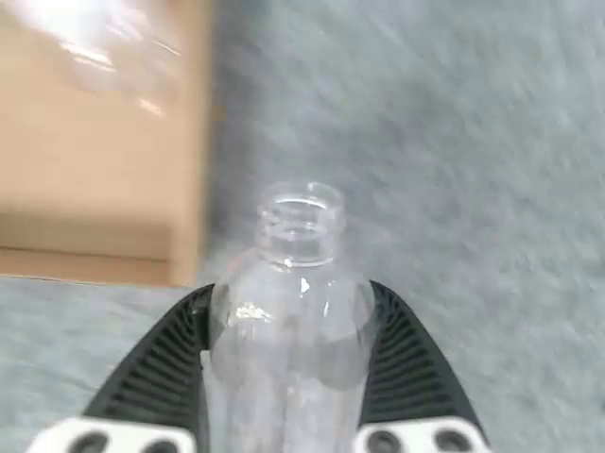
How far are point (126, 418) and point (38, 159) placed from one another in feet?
0.609

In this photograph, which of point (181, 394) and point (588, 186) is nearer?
point (181, 394)

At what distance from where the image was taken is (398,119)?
0.754 ft

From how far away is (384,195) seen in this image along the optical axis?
23.6 centimetres

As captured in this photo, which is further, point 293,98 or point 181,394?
point 293,98

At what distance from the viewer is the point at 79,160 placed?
0.218 metres

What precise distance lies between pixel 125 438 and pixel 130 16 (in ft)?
0.654

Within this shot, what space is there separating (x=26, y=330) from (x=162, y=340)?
0.174 metres

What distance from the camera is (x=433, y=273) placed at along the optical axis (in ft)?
0.807

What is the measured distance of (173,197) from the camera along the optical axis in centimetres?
22.2

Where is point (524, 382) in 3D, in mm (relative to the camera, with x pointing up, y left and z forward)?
(-95, -131, 262)

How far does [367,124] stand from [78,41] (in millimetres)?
148

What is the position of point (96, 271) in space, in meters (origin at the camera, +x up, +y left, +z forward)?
(-0.022, 0.108, 0.216)

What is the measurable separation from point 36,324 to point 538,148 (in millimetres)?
291

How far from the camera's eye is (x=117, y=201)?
0.726 ft

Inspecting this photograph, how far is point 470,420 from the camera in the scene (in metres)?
0.081

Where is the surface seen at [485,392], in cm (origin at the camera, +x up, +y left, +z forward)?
(-10.0, -10.6, 26.0)

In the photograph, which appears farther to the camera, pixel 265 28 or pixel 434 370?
pixel 265 28

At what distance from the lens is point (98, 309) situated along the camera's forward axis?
230 millimetres

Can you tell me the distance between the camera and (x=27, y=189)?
0.721 feet

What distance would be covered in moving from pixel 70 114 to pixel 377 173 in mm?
160
